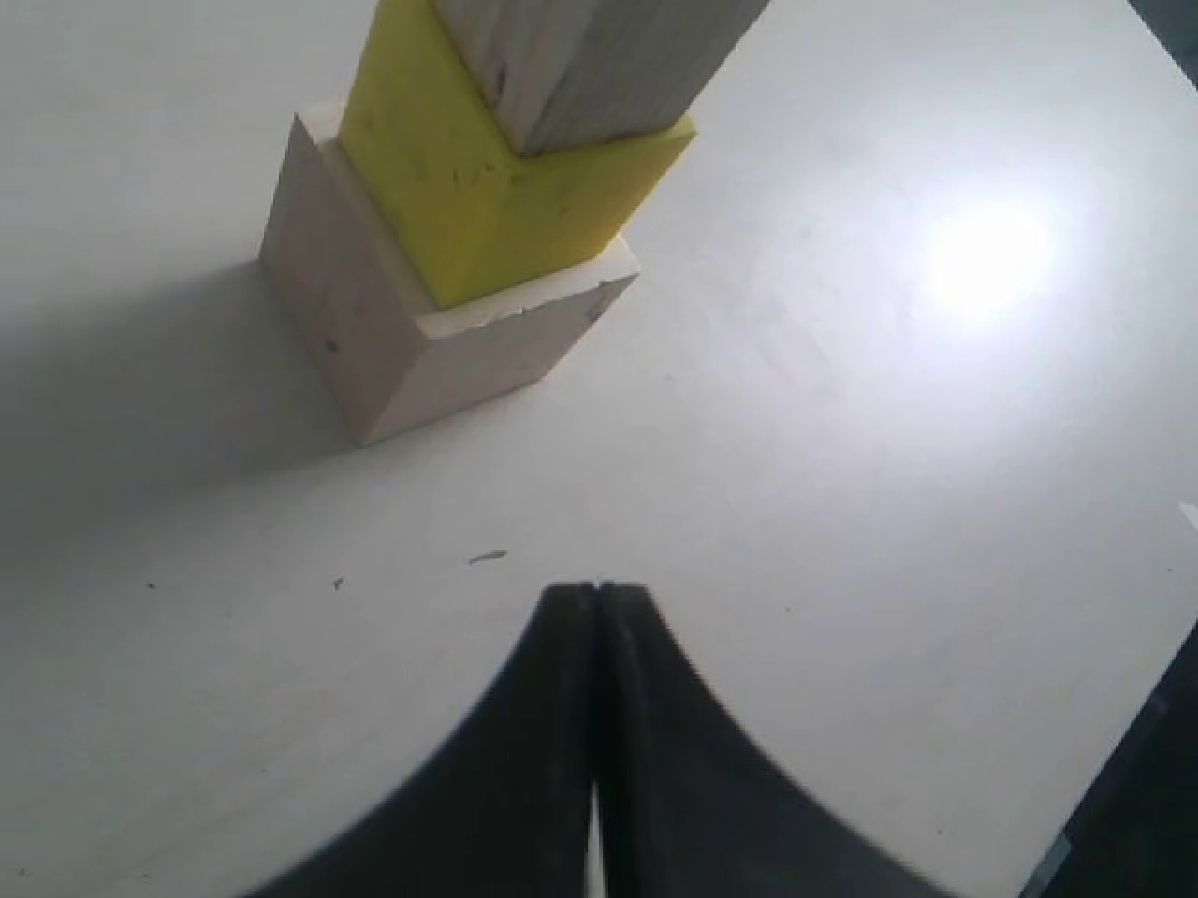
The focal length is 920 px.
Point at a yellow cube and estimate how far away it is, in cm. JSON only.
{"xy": [496, 178], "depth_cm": 21.1}
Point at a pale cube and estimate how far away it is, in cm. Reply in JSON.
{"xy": [476, 362], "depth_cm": 28.6}
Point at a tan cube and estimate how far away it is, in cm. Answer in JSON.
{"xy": [590, 64], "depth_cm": 18.8}
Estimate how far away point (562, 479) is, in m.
0.34
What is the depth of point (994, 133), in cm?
58.5
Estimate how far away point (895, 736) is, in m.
0.36
